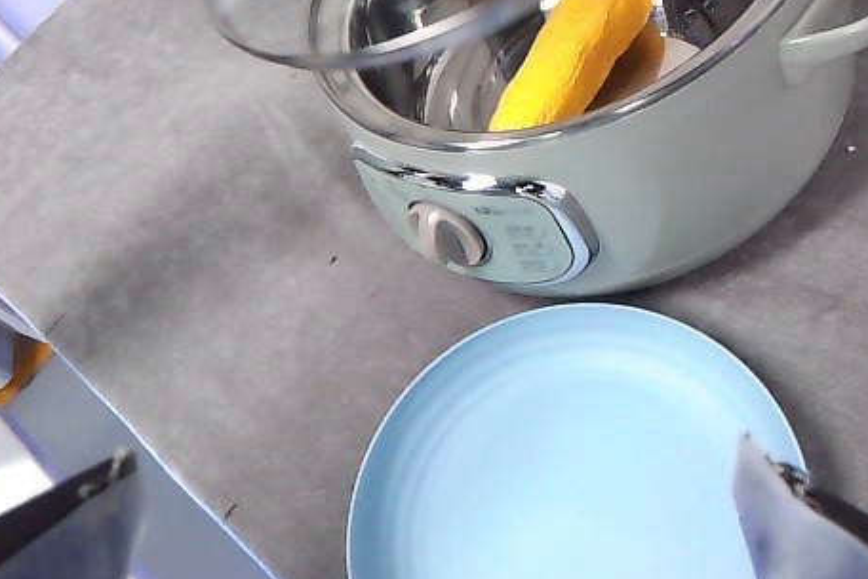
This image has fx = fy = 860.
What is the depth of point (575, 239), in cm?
36.2
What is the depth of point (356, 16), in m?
0.431
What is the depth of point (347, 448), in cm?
45.0
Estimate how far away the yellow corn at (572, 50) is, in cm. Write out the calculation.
Real size ~ 4.1 cm
Edge pixels: (541, 28), (608, 75)
Size in pixels = sqrt((608 - 541)**2 + (75 - 28)**2) = 82 px
Distance = focal length * real size / size in pixels = 860 * 4.1 / 82 = 43.0 cm
